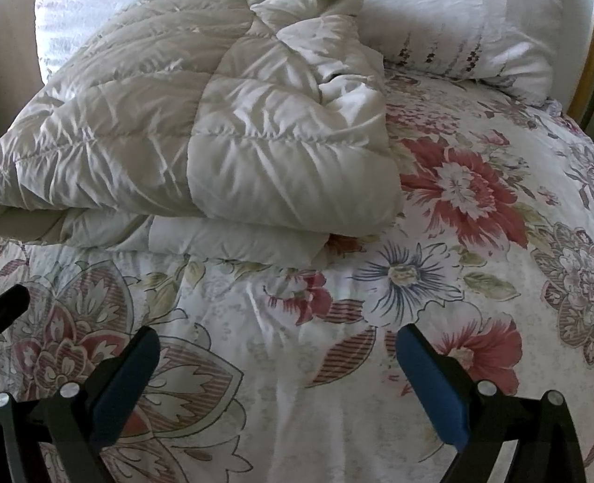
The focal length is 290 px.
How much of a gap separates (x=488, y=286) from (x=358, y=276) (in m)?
0.082

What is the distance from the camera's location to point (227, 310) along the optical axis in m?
0.134

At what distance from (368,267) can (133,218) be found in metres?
0.126

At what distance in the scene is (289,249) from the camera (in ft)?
0.427

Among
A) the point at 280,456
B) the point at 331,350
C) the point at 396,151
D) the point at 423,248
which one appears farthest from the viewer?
the point at 396,151

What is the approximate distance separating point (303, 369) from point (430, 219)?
0.120 m

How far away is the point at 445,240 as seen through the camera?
161 mm

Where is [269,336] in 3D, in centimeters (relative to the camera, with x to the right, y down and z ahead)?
(-1.2, 4.3, 12.6)

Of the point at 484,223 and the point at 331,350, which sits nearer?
the point at 331,350

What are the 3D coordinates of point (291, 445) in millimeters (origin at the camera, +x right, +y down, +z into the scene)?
(-1, 83, 96)

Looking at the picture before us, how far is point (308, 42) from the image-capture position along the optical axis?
0.140m

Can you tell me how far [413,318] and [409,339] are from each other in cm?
3.4

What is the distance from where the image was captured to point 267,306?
0.135 m

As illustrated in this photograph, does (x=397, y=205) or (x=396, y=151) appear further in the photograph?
(x=396, y=151)

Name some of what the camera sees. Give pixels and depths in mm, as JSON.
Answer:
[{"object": "folded cream quilt", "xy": [186, 141], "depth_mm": 99}]

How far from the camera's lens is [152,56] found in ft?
0.372

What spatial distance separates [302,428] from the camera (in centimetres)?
10.1

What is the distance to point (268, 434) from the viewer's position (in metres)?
0.099
